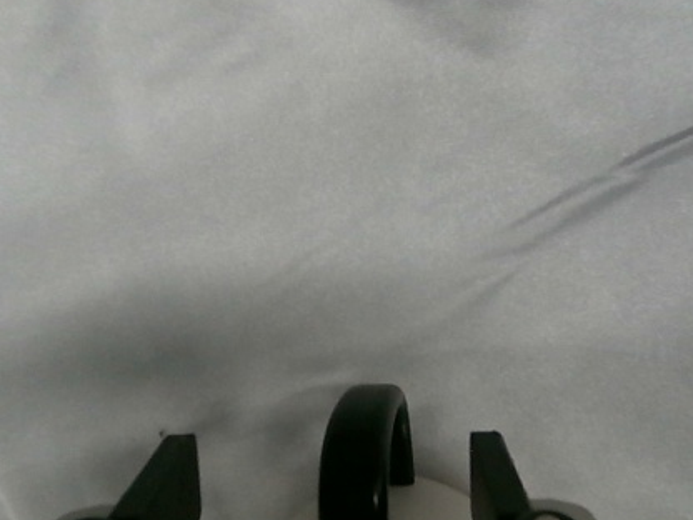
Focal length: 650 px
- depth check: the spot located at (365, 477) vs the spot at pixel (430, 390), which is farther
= spot at pixel (430, 390)
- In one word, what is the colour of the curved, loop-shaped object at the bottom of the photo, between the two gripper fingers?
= Black
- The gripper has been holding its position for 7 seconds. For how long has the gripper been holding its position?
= The gripper has been holding its position for 7 seconds.
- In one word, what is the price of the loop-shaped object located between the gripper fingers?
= Unknown
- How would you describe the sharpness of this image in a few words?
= Somewhat soft and grainy
